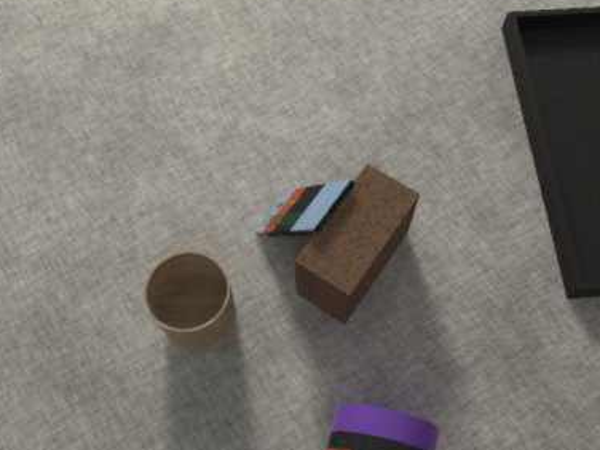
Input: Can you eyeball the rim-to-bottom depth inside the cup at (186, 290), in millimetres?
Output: 51 mm
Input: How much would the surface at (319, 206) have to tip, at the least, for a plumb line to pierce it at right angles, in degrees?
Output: 52°
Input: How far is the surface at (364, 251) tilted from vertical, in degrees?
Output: 90°
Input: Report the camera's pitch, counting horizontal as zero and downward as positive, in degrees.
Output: 65°
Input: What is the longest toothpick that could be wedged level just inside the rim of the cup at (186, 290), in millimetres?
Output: 46 mm
